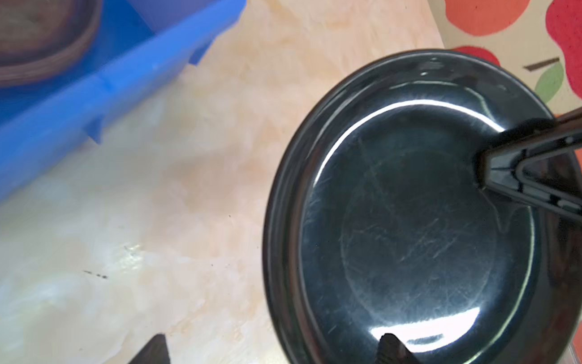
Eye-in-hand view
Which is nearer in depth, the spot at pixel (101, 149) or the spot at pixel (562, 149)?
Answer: spot at pixel (562, 149)
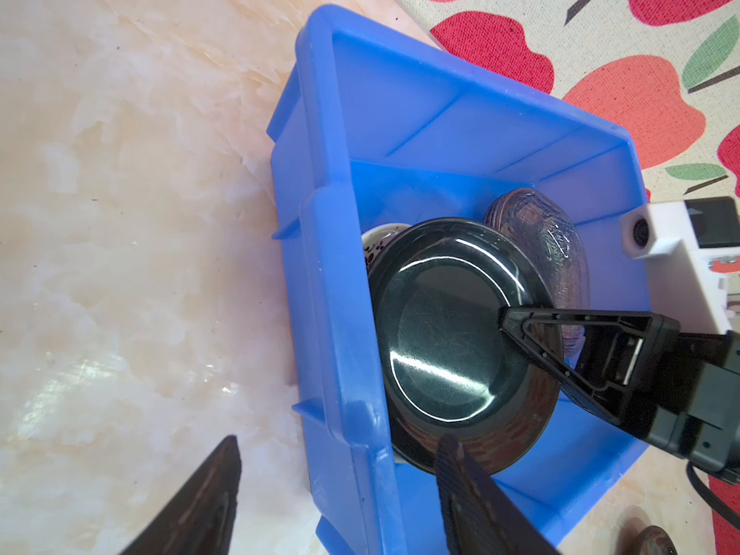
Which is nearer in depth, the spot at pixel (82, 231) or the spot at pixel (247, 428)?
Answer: spot at pixel (82, 231)
